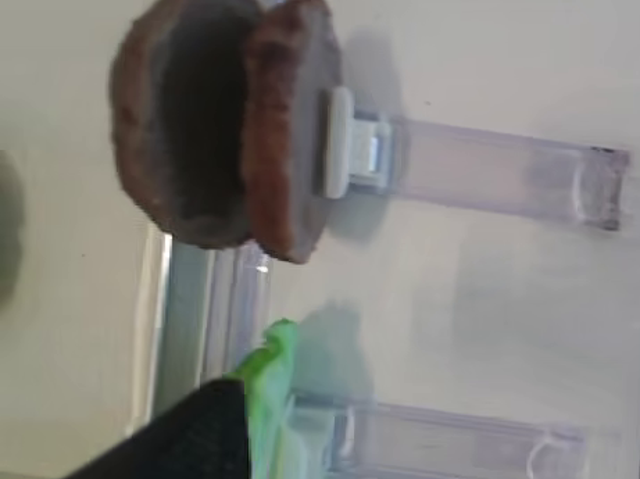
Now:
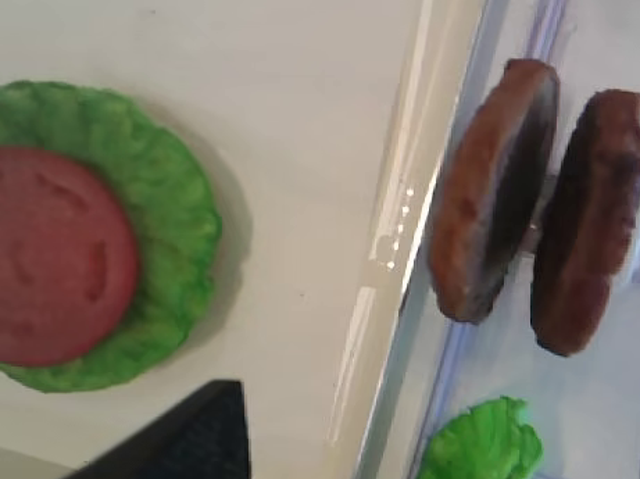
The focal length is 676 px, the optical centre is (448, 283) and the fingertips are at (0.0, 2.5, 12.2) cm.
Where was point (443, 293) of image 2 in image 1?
[142, 209]
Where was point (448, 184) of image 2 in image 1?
[113, 96]
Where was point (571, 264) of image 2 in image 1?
[245, 160]
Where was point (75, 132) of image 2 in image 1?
out of view
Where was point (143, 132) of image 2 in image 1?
out of view
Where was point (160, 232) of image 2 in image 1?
out of view
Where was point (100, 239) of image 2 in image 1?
out of view
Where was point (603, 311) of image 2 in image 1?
[287, 202]
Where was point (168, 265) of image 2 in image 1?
out of view
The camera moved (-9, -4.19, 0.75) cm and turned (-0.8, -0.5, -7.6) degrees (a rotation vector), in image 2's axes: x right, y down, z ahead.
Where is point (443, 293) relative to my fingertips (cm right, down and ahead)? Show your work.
In image 1: (142, 209)
Lens distortion: small
With the camera's turn undone = (142, 209) rotated by (0.8, 0.5, 7.6) degrees = (162, 160)
Parallax in x = 162 − 443 = -281 px
Pixels from centre = 162 − 448 = -286 px
Depth = (focal length × move right − pixels from centre × move ahead) / parallax = (676 × (-9) − (-286) × 0.75) / (-281) = (-6084 − (-214.5)) / (-281) = -5869.5 / (-281) = 20.9 cm
Right of the camera = (x − centre x) × depth / focal length = (443 − 448) × 20.9 / 676 = -0.2 cm
Down from the camera = (y − centre y) × depth / focal length = (293 − 283) × 20.9 / 676 = 0.3 cm
From the fingertips = (right, down, depth) − fingertips = (-0.2, 0.3, 20.9) − (0.0, 2.5, 12.2) = (-0.2, -2.2, 8.7) cm
Between the fingers? no
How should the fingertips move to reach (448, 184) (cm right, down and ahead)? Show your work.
In image 1: (113, 96)
Lens distortion: small
With the camera's turn undone = (113, 96) rotated by (0.8, 0.5, 7.6) degrees = (147, 44)
Parallax in x = 147 − 448 = -301 px
Pixels from centre = 147 − 448 = -301 px
Depth = (focal length × move right − pixels from centre × move ahead) / parallax = (676 × (-9) − (-301) × 0.75) / (-301) = (-6084 − (-225.75)) / (-301) = -5858.25 / (-301) = 19.5 cm
Right of the camera = (x − centre x) × depth / focal length = (448 − 448) × 19.5 / 676 = 0.0 cm
Down from the camera = (y − centre y) × depth / focal length = (184 − 283) × 19.5 / 676 = -2.9 cm
From the fingertips = (right, down, depth) − fingertips = (0.0, -2.9, 19.5) − (0.0, 2.5, 12.2) = (0.0, -5.4, 7.3) cm
Between the fingers? no
